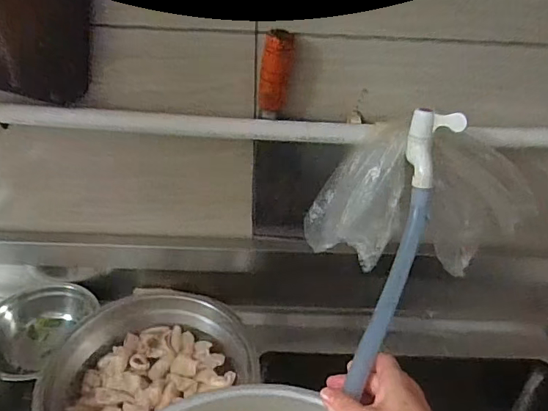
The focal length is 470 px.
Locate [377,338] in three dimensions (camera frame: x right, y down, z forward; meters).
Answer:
(0.103, 0.132, 0.471)

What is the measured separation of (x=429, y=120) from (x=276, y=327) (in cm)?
40.8

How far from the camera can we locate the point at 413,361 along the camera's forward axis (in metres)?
0.999

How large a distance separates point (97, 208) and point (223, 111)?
52.5 cm

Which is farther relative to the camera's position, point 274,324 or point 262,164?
point 274,324

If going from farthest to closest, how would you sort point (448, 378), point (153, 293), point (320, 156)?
point (448, 378)
point (153, 293)
point (320, 156)

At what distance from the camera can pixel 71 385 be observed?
2.077 feet

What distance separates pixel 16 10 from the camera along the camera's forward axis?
1.782 feet

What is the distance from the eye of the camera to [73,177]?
3.266 feet

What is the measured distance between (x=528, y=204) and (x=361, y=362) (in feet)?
1.025

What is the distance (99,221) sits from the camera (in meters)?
1.032

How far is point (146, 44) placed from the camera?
1.931ft

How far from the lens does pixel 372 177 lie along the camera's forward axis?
1.823ft

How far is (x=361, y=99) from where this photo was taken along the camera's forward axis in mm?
614

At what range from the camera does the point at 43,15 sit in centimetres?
55.2

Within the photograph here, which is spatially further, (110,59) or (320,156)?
(320,156)

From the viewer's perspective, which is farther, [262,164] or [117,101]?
[262,164]

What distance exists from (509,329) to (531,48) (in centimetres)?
45.5

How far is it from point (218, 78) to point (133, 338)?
39.5 centimetres

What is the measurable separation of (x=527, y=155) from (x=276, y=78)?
1.239 feet

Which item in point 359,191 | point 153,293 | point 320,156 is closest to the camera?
point 359,191

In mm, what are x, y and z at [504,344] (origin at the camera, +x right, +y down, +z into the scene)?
(377, 227, 776)

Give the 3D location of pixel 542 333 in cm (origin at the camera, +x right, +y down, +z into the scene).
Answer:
(43.1, 20.6, 76.3)
